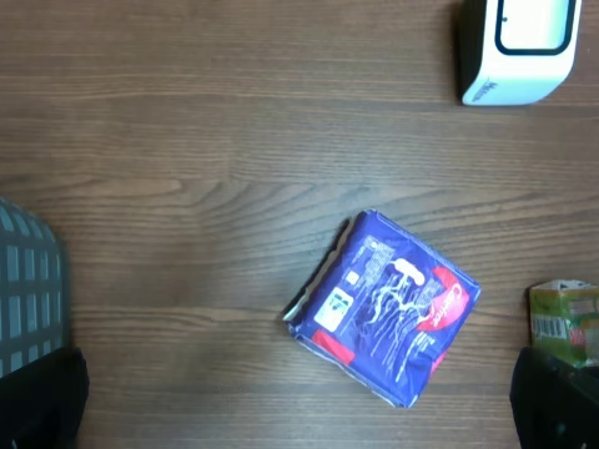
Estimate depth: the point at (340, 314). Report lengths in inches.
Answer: Approx. 13.3 inches
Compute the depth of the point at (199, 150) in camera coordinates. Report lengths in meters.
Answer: Approx. 0.405 meters
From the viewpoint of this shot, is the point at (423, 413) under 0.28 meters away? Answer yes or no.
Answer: No
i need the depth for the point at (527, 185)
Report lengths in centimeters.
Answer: Approx. 42.7 centimeters
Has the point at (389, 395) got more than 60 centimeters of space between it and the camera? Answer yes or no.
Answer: No
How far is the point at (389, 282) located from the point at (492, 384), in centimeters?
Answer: Approx. 16.9 centimeters
